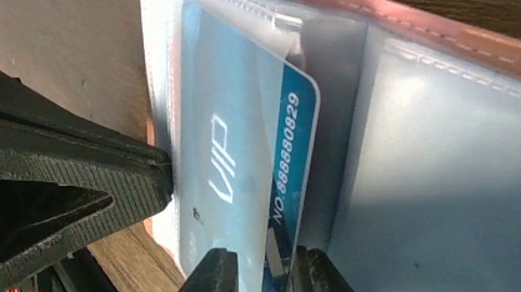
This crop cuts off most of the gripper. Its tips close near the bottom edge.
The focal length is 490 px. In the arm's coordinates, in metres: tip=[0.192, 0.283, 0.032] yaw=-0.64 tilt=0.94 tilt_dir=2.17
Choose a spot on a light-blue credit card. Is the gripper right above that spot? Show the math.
Light-blue credit card: at (234, 166)
Spot straight below the gripper: (277, 273)
Offset right in the image ~ -0.015 m
Offset up in the image ~ 0.019 m
Image right, in the arm's axes = (cos(yaw), sin(yaw)) = (cos(-0.64), sin(-0.64)) = (0.802, -0.597)
Image up, in the arm's axes = (-sin(yaw), cos(yaw)) = (0.597, 0.802)
Move = offset right * image right + offset up * image up = -0.015 * (0.802, -0.597) + 0.019 * (0.597, 0.802) = (-0.001, 0.024) m
New position = tip + move = (0.192, 0.283) + (-0.001, 0.024) = (0.191, 0.307) m
Length of the move = sqrt((-0.001)**2 + 0.024**2) = 0.024 m
Lined up (within 0.02 m)? 0.024 >= 0.02, so no
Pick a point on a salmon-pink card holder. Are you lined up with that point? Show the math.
Salmon-pink card holder: at (460, 34)
Spot straight below the gripper: (277, 273)
Offset right in the image ~ 0.027 m
Offset up in the image ~ 0.048 m
Image right, in the arm's axes = (cos(yaw), sin(yaw)) = (cos(-0.64), sin(-0.64)) = (0.802, -0.597)
Image up, in the arm's axes = (-sin(yaw), cos(yaw)) = (0.597, 0.802)
Move = offset right * image right + offset up * image up = 0.027 * (0.802, -0.597) + 0.048 * (0.597, 0.802) = (0.050, 0.022) m
New position = tip + move = (0.192, 0.283) + (0.050, 0.022) = (0.242, 0.305) m
Length of the move = sqrt(0.050**2 + 0.022**2) = 0.055 m
Lined up (within 0.02 m)? 0.055 >= 0.02, so no
